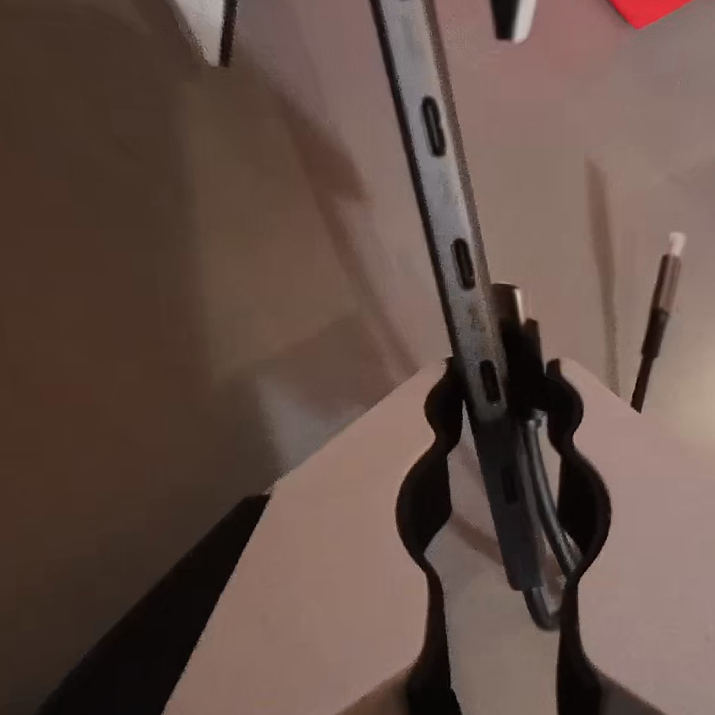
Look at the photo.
camera range to the spot at 524,277 (millimetres) = 218
range the spot at 78,610 to the grey hub at 416,69 (millimetres) = 106
the grey hub at 416,69 z-depth (millimetres) = 106
measured depth of the spot at 6,576 (millimetres) = 125
the spot at 29,669/the spot at 140,40 closer to camera = spot at 29,669
the spot at 78,610 observed depth (millimetres) = 128
real distance the spot at 29,669 to the spot at 6,576 (millimetres) = 16
